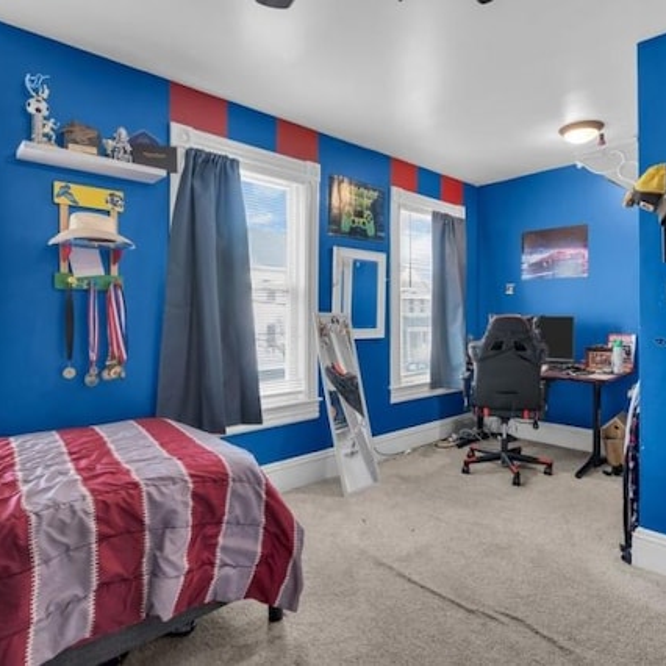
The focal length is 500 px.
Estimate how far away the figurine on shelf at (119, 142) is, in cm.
261.7
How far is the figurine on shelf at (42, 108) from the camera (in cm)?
238.3
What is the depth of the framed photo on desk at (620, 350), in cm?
410.7
